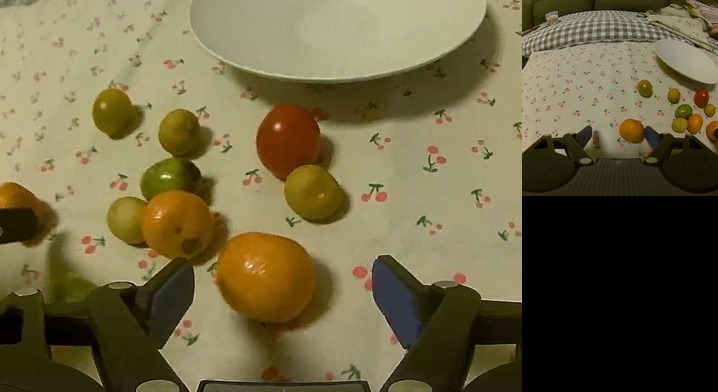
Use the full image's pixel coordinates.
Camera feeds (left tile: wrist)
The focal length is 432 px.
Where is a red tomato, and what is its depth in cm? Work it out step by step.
Location: (287, 141)
Endpoints: (257, 154), (317, 124)
Apparent size = √((317 − 257)² + (154 − 124)²) = 67 px
Real size ≈ 3.5 cm
Depth = focal length × real size ÷ apparent size = 432 × 3.5 ÷ 67 = 22.6 cm
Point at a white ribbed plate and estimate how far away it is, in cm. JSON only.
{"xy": [337, 16], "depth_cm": 32.1}
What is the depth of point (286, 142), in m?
0.219
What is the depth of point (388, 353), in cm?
16.6
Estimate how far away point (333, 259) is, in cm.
20.0
